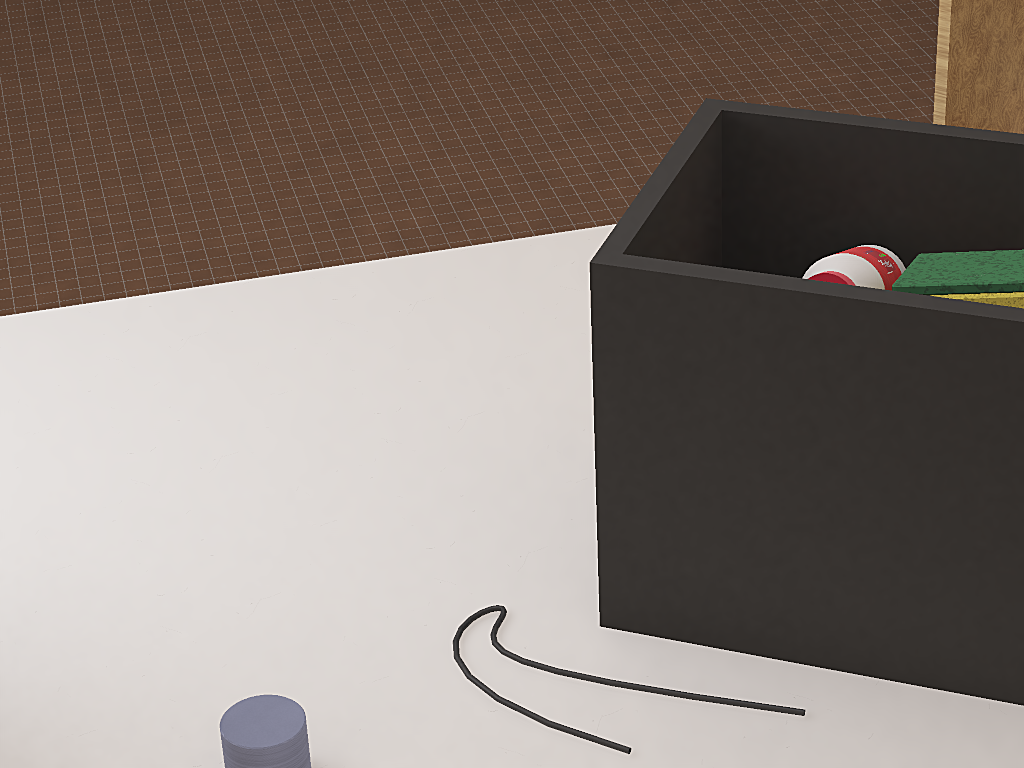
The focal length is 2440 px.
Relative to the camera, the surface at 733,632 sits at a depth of 1.27m.
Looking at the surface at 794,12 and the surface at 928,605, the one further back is the surface at 794,12.
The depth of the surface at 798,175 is 1.34m.
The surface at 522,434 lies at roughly 1.47m from the camera.
